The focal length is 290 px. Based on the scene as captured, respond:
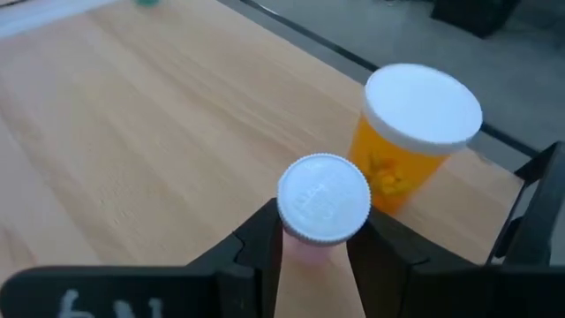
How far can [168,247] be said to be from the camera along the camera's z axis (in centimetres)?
13.6

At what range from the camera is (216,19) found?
0.257m

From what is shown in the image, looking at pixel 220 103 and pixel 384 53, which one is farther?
pixel 384 53

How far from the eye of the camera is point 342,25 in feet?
6.873

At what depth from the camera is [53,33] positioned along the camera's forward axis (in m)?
0.232

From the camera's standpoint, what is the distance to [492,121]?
1.571 m

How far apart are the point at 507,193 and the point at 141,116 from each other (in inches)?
8.91

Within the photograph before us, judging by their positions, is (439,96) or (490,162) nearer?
(439,96)

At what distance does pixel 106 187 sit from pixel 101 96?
7.6 cm

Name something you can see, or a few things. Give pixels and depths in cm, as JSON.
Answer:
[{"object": "small pink bottle", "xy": [322, 208], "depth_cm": 8.1}, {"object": "larger orange bottle", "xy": [413, 132], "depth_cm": 9.9}]

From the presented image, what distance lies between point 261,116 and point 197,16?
0.139m

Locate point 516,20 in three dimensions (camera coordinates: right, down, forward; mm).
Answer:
(1817, -1105, 2244)

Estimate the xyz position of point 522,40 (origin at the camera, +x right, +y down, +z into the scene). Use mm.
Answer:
(1731, -885, 2089)

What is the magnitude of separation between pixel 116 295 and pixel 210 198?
0.396 feet

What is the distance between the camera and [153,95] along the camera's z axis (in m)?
0.196

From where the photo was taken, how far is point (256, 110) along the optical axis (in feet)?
0.631

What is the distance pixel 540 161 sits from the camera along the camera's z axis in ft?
0.493

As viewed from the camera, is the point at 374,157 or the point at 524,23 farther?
the point at 524,23
